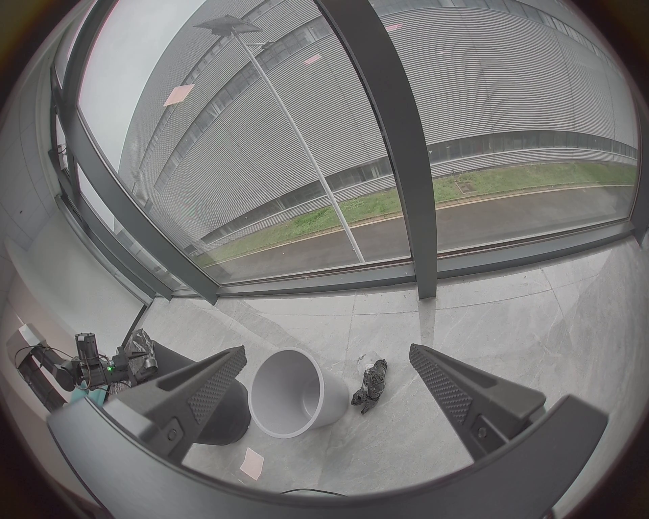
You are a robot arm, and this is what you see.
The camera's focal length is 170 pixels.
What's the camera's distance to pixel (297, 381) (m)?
0.516 meters
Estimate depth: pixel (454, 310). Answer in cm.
51.4 centimeters
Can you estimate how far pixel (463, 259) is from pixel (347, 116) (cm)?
62.5 centimeters
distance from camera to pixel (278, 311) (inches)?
34.4 inches
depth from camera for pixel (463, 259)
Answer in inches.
22.0 inches
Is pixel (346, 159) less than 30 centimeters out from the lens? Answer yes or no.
no
